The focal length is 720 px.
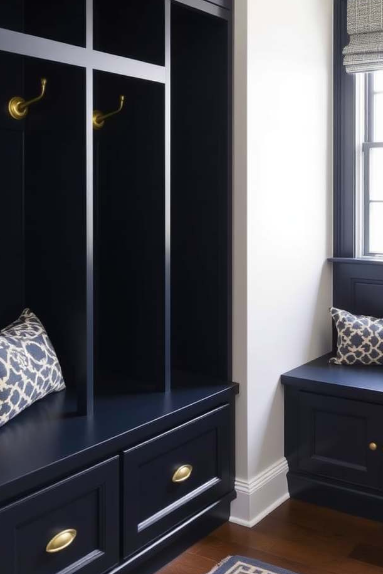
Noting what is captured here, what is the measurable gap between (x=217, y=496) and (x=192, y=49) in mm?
1832

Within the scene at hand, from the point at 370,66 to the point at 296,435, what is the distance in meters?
1.80

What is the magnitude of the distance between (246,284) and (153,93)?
0.85 m

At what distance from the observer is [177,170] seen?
3078 millimetres

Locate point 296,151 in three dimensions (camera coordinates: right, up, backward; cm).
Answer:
(48, 62, -327)

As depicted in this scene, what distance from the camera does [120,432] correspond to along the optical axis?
7.72 ft

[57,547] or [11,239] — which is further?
[11,239]

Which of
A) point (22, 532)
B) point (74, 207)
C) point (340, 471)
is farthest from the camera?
point (340, 471)

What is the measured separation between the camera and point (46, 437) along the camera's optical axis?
2272 mm

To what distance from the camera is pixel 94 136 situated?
293 cm

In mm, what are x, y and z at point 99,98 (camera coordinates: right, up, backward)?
(-383, 784, -2963)

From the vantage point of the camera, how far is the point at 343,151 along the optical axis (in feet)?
11.8

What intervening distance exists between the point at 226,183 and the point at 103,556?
4.75ft

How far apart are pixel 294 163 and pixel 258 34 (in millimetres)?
627

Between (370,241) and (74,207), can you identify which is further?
(370,241)

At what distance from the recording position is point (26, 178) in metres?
2.65

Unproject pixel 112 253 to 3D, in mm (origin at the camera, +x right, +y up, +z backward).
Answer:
(-317, 137, -2912)

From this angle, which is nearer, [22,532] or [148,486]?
[22,532]

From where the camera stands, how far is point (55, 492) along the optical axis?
2133 mm

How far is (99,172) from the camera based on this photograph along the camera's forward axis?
116 inches

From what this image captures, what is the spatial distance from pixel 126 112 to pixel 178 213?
1.72 ft

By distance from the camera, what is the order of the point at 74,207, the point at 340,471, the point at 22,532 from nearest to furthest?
the point at 22,532 → the point at 74,207 → the point at 340,471

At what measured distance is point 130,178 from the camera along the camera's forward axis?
9.12 feet
